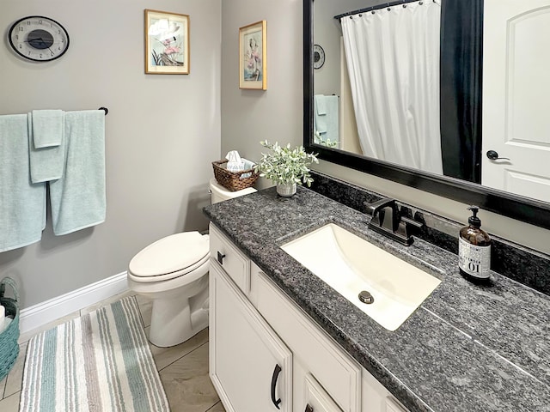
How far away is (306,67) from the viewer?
1.55 m

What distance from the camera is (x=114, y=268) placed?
222 centimetres

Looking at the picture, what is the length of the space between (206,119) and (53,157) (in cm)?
98

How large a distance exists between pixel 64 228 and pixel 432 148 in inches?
73.8

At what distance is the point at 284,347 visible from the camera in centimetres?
92

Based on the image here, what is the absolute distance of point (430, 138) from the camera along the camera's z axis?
1056 millimetres

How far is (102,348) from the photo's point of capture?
181 cm

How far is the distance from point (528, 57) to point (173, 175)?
79.1 inches

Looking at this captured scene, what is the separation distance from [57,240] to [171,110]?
1.05 metres

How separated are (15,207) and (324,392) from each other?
1.76 metres

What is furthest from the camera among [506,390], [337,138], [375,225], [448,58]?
[337,138]

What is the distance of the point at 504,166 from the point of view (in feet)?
2.90

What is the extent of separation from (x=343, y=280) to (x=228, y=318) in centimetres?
45

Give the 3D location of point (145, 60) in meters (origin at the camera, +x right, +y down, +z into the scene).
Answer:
(-0.78, -0.88, 2.03)

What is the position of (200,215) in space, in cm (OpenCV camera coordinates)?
(-56, 7, 253)

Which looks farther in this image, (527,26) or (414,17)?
(414,17)

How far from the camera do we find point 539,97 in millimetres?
799

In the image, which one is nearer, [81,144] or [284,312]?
[284,312]

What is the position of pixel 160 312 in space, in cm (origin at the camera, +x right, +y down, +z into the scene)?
(-62, 57, 180)

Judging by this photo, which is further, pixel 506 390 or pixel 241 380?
pixel 241 380

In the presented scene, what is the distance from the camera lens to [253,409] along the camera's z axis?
112 cm

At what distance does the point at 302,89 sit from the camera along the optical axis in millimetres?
1626

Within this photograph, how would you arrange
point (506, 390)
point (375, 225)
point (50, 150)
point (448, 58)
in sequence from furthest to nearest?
point (50, 150) → point (375, 225) → point (448, 58) → point (506, 390)
